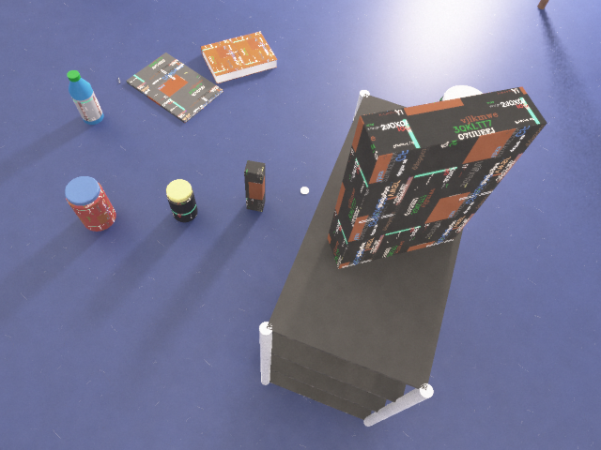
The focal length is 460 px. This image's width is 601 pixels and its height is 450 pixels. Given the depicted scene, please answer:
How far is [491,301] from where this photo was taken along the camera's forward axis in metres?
1.182

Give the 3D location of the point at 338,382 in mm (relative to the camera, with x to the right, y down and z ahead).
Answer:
(75, 314, 919)

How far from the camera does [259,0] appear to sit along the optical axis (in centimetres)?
168.0

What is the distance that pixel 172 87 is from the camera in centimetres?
143.9

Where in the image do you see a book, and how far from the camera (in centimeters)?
(175, 87), 144.0 centimeters

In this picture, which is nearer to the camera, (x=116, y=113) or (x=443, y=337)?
(x=443, y=337)

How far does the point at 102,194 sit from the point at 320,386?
678 millimetres

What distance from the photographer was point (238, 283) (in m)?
1.159

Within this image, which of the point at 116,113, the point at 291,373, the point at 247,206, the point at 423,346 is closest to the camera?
the point at 423,346

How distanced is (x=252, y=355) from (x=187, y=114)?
74.2 centimetres

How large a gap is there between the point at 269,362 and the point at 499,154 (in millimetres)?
538

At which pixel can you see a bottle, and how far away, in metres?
[84,98], 1.274 metres

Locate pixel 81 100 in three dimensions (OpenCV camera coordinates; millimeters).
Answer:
(-599, -340, 1275)

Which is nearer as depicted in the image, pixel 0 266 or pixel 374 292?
pixel 374 292

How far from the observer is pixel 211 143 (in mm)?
1359

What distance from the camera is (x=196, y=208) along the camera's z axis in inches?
48.07

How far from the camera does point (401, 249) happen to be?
29.17 inches

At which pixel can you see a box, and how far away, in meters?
[254, 185], 1.150 meters

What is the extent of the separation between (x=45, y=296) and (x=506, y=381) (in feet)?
3.638

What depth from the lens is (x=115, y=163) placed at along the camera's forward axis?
1.303 meters

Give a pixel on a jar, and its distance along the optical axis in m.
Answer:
[181,201], 1.136 m
